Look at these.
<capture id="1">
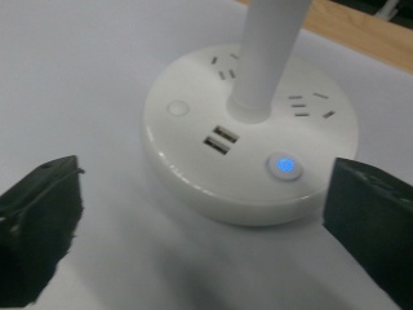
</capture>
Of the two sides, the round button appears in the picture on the right.
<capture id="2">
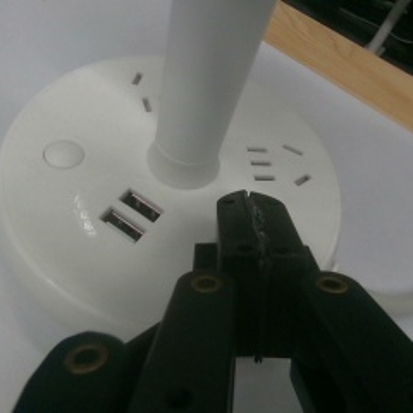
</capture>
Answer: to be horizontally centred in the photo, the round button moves right.
